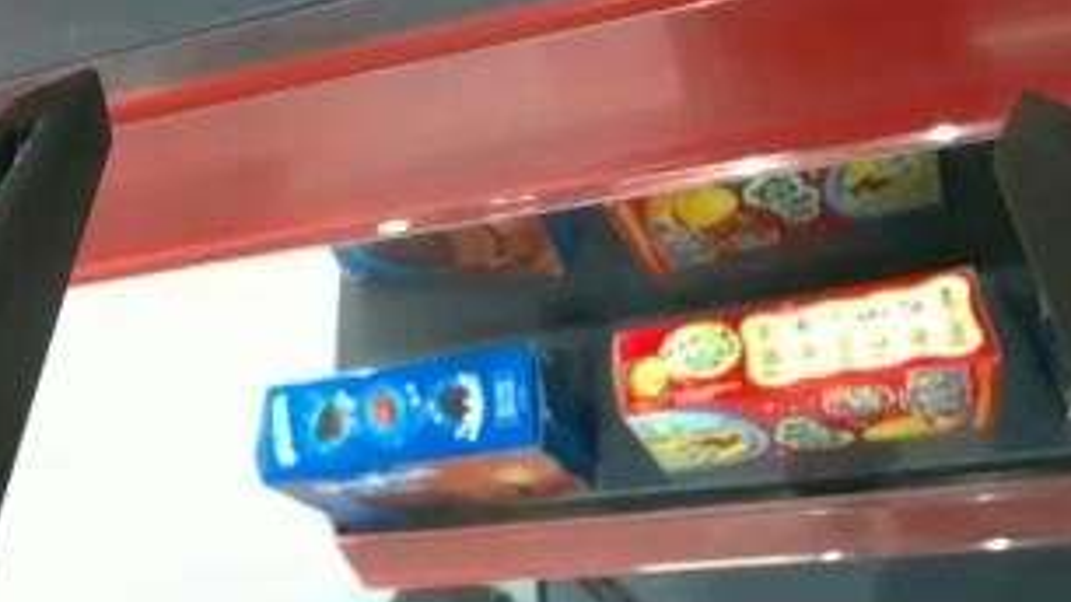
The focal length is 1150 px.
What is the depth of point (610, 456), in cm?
53.9
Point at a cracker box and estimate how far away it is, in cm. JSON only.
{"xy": [855, 365], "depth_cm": 45.5}
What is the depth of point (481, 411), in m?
0.49
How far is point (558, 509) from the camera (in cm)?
53.9
